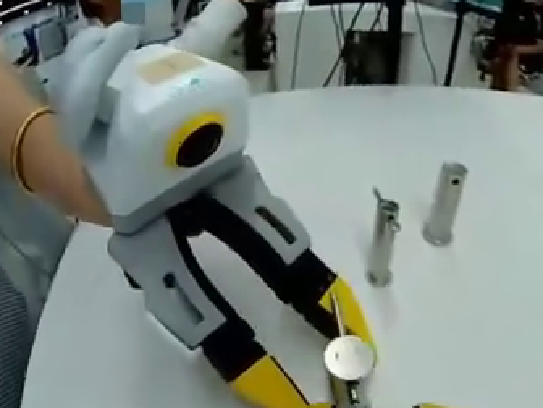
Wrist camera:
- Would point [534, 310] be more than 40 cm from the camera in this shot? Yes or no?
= no
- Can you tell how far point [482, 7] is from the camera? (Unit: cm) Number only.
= 126.1
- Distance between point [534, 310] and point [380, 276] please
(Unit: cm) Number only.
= 11.6
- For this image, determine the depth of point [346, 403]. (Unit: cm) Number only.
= 12.8
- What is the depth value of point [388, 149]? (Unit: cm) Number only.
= 36.2
